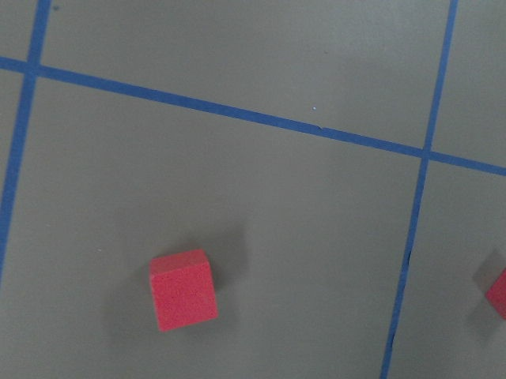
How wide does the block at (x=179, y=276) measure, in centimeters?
roughly 5 centimeters
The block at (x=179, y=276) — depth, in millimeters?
roughly 298 millimeters
